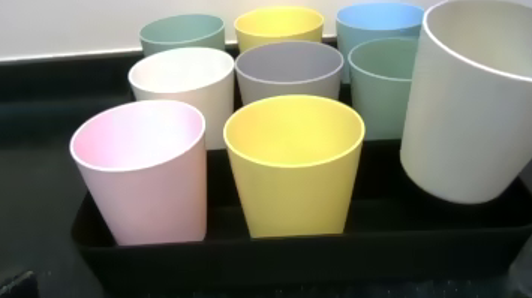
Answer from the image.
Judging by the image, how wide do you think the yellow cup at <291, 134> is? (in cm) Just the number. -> 7
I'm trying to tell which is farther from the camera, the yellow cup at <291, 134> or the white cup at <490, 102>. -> yellow cup
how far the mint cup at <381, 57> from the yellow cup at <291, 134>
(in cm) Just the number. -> 12
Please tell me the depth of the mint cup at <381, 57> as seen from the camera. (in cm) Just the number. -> 38
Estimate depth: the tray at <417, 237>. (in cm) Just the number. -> 26
